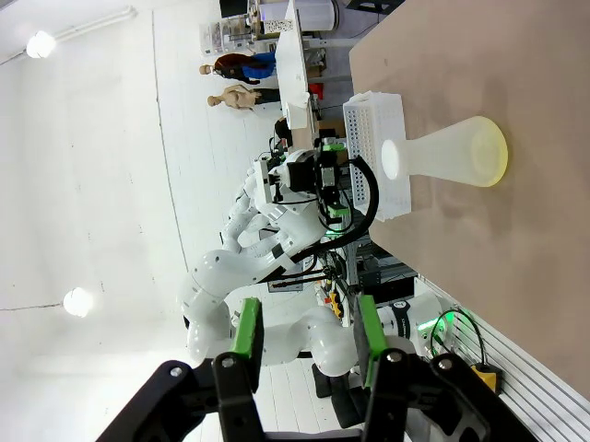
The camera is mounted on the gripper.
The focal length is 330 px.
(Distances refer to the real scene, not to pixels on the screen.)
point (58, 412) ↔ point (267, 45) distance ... 18.9 feet
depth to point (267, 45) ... 14.0 feet
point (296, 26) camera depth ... 5.1 feet
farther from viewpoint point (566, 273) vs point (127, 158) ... point (127, 158)
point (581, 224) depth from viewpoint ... 0.9 feet
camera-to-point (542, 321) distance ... 1.2 feet
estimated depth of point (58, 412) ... 9.8 feet
